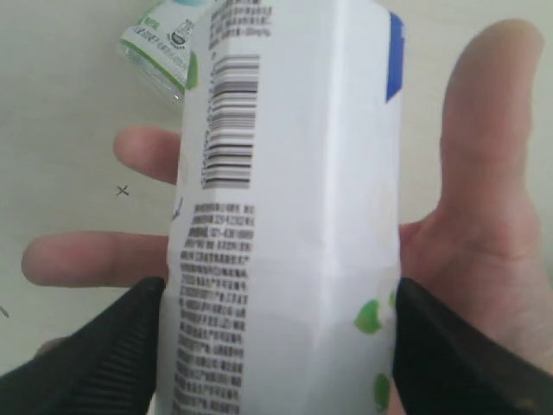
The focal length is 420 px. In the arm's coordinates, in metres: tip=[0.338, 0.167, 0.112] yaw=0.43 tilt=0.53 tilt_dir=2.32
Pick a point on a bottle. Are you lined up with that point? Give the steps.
Bottle: pixel (277, 319)
Going straight down, the gripper lands at: (273, 304)
Error right in the image ≈ 0.008 m
Error up in the image ≈ 0.003 m
Image right, in the arm's axes = (cos(yaw), sin(yaw)) = (cos(0.43), sin(0.43)) = (0.909, 0.417)
Image up, in the arm's axes = (-sin(yaw), cos(yaw)) = (-0.417, 0.909)
Move = error right × image right + error up × image up = 0.008 × (0.909, 0.417) + 0.003 × (-0.417, 0.909) = (0.006, 0.006) m
Goal = tip + move = (0.338, 0.167) + (0.006, 0.006) = (0.344, 0.173) m
Distance to move = √(0.006² + 0.006²) = 0.008 m
Lined up (within 0.02 m)? 0.008 < 0.02, so yes
